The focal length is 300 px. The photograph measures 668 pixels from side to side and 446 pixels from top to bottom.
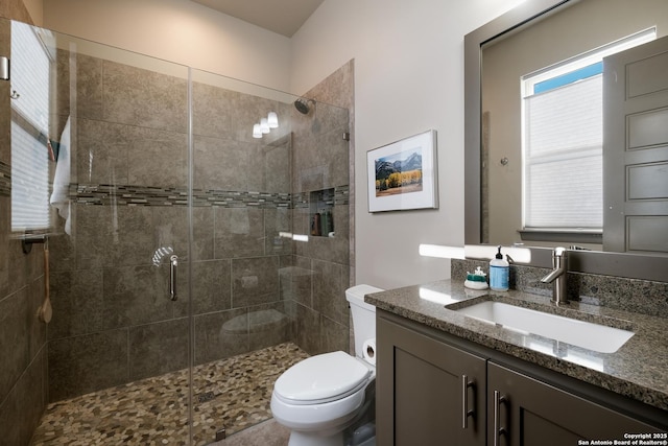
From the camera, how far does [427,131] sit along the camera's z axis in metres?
1.55

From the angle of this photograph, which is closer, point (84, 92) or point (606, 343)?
point (606, 343)

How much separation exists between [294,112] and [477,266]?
1.81m

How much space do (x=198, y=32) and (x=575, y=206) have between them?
293 cm

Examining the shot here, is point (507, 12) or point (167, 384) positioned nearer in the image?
point (507, 12)

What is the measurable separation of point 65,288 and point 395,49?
2.45 meters

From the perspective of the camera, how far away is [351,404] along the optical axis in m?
1.32

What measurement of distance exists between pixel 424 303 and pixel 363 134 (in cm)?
136

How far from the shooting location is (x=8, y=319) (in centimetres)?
138

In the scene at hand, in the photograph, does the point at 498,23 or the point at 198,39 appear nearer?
the point at 498,23

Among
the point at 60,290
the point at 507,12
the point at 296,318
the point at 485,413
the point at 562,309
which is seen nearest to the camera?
the point at 485,413

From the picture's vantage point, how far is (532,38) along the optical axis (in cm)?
119

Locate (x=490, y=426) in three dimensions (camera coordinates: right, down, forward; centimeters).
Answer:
(39, 50, 73)

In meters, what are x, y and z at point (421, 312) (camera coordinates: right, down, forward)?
(0.27, 0.28, 0.91)

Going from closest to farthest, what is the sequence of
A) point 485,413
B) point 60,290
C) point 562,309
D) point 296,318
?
point 485,413, point 562,309, point 60,290, point 296,318

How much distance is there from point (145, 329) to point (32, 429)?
0.67 metres

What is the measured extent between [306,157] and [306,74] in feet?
3.06

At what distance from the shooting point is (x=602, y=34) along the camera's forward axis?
1014 mm

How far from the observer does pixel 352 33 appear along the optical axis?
2.13 m

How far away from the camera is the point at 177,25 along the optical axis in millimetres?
2428

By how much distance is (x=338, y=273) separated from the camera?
2230 mm

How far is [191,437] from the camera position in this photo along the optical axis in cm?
165

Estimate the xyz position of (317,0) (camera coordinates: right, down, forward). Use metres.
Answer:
(-0.13, -1.85, 2.46)
